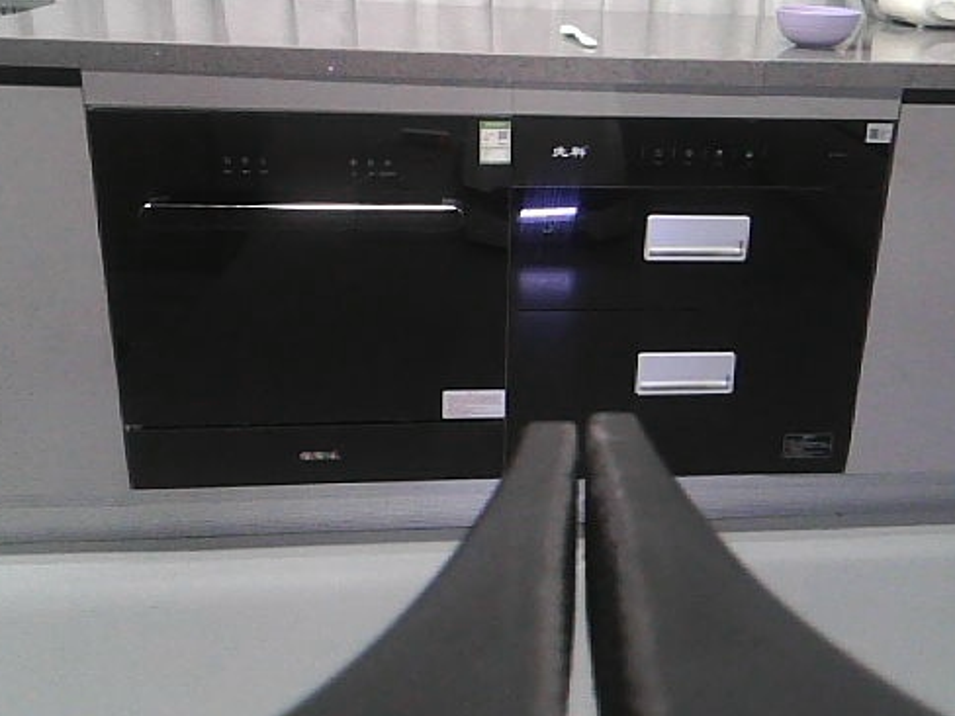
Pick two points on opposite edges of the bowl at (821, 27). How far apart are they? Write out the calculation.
Physical size ≈ 12.4 cm
Edge pixels: (777, 27), (860, 27)
Apparent size = 860 - 777 = 83 px
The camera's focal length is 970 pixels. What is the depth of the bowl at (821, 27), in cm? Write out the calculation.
Depth = focal length * physical size / apparent size = 970 * 12.4 / 83 = 144.9 cm
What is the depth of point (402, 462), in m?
1.59
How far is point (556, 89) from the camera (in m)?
1.41
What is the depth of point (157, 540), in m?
1.60
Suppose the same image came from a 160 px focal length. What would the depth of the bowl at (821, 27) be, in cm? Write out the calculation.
Depth = focal length * physical size / apparent size = 160 * 12.4 / 83 = 23.9 cm
